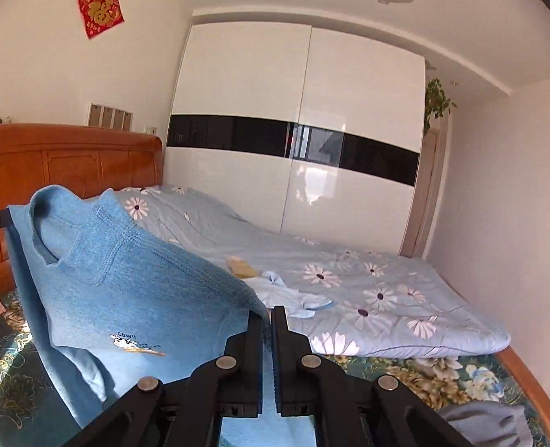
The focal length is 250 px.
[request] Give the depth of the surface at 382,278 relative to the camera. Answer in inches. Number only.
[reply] 46.1
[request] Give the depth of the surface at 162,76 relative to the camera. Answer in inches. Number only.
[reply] 63.7
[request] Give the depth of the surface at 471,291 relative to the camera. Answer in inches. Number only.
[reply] 79.5
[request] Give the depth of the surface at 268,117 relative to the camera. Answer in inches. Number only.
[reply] 72.2
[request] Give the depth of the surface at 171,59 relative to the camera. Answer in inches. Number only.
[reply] 65.3
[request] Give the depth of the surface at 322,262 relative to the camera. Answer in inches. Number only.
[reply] 50.9
